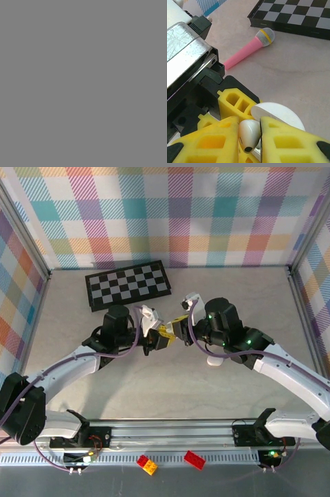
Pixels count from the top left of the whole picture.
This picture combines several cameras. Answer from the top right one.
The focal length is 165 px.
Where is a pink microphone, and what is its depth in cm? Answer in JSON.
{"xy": [249, 50], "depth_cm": 47.5}
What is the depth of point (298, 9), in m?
0.492
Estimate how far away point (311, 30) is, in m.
0.447
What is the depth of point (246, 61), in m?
0.487
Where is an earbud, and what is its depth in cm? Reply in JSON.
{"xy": [249, 131], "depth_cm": 8.4}
